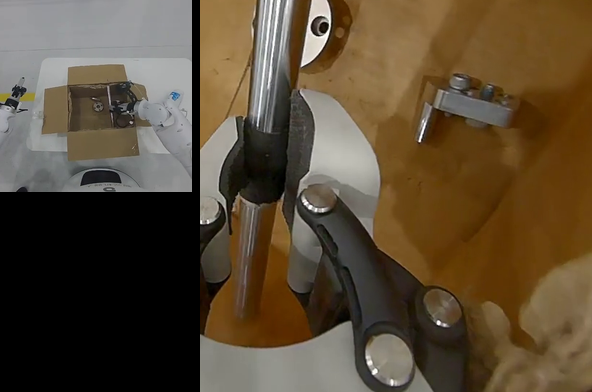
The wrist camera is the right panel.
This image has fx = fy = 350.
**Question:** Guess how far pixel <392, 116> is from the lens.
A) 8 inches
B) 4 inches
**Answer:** A) 8 inches

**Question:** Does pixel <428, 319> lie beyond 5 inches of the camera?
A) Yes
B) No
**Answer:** B) No

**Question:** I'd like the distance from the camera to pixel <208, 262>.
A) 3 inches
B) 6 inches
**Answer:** A) 3 inches

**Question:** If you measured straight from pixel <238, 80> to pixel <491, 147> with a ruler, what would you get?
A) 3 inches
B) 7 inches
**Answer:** B) 7 inches

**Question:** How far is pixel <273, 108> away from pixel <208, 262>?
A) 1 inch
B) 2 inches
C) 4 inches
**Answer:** B) 2 inches

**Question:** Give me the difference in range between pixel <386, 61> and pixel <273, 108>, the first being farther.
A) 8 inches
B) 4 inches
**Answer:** B) 4 inches

